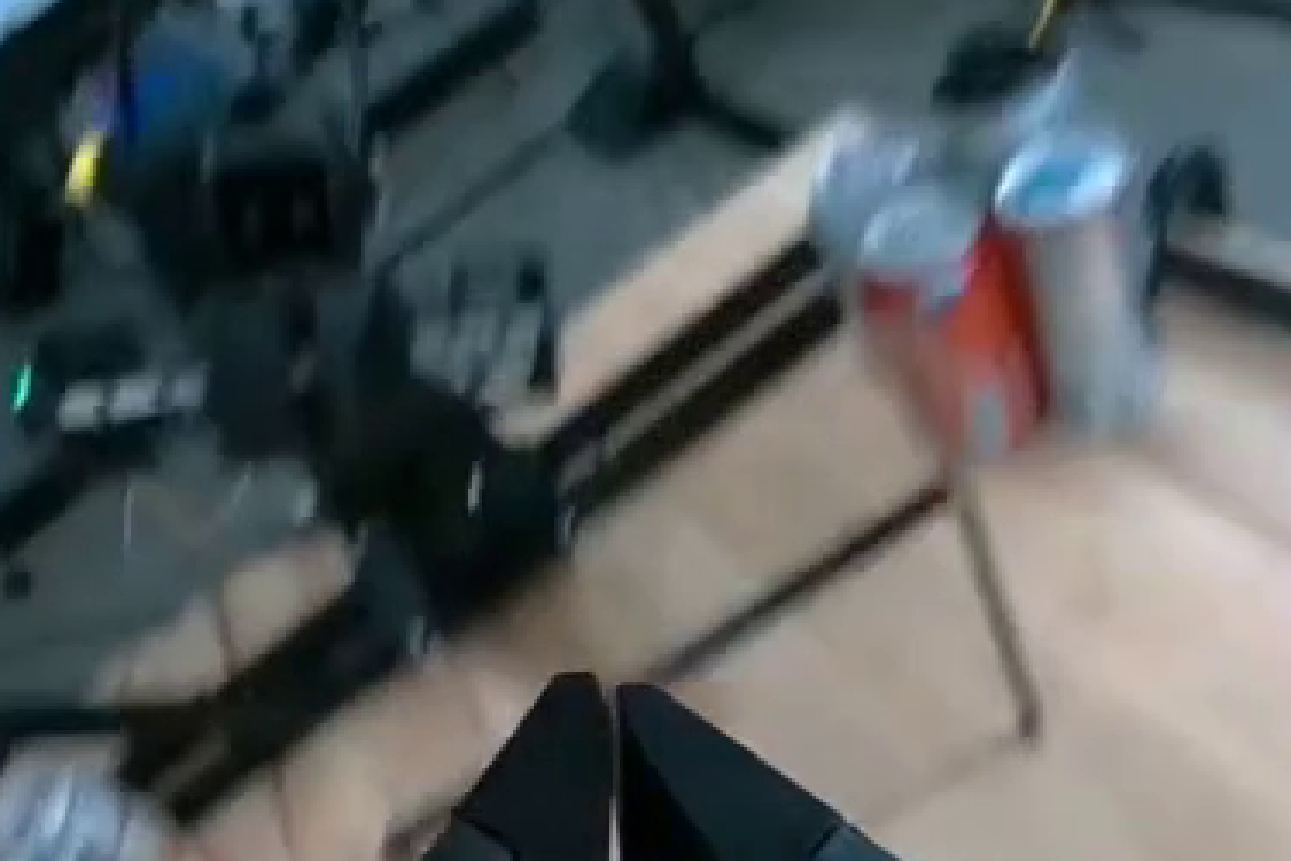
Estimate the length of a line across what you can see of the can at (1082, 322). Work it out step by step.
Actual size ≈ 13.9 cm
Endpoints: (1056, 131), (1098, 435)
Size in pixels = √((1098 − 1056)² + (435 − 131)²) = 307 px
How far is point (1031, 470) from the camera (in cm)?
53.7
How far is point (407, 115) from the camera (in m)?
0.927
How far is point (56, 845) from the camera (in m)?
0.491
